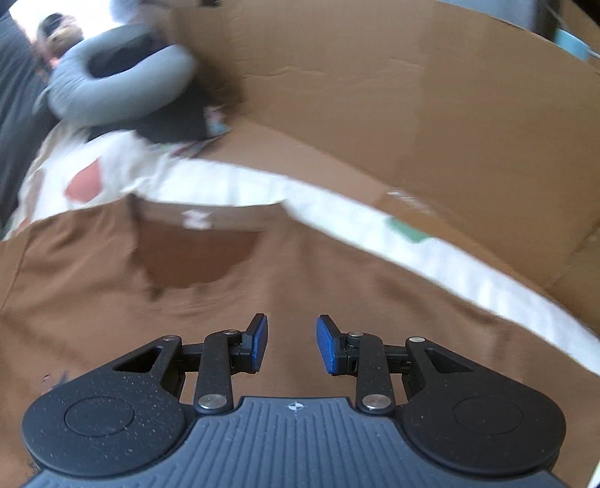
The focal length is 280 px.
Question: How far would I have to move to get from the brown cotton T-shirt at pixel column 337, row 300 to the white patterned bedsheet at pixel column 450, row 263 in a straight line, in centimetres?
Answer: 10.7 centimetres.

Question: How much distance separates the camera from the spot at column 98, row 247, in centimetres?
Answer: 25.3 centimetres.

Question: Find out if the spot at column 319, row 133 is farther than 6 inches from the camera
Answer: Yes.

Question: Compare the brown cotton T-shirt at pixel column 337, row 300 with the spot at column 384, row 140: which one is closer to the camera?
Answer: The brown cotton T-shirt at pixel column 337, row 300.

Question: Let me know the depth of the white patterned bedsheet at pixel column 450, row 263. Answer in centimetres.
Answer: 21.6 centimetres.

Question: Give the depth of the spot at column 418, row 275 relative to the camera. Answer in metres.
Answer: 0.208 metres.

